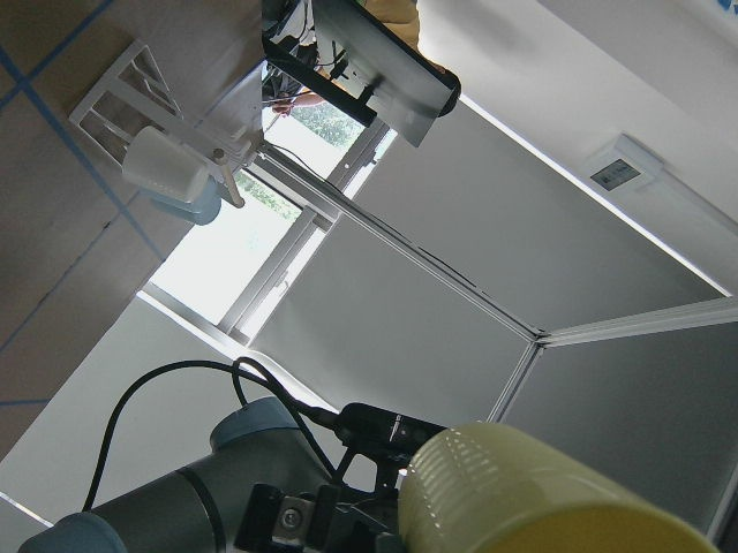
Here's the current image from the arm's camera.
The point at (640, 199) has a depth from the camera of 2.67 m.
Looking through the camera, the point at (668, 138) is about 2.28 m away.
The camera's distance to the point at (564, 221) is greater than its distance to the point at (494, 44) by 0.42 m.
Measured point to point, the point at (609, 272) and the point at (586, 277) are 0.13 m apart.
